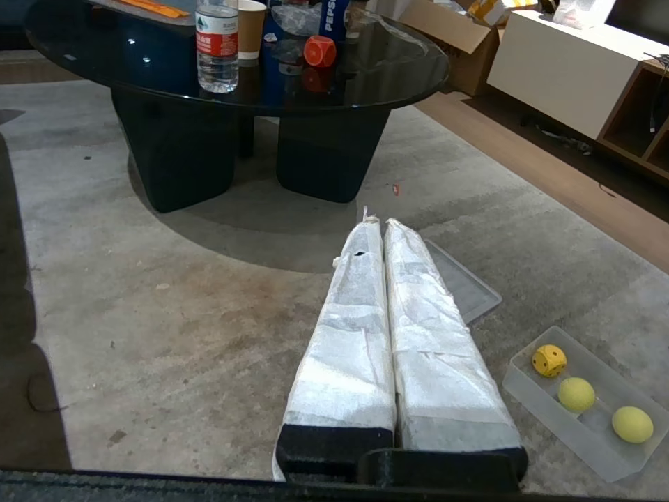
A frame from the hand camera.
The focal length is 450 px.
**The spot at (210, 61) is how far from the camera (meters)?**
0.726m

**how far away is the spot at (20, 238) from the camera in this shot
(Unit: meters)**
1.052m

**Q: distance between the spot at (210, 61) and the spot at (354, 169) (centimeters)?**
59.9cm

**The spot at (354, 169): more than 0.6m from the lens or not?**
Yes

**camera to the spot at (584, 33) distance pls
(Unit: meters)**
1.803m

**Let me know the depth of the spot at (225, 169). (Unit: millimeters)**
1246mm

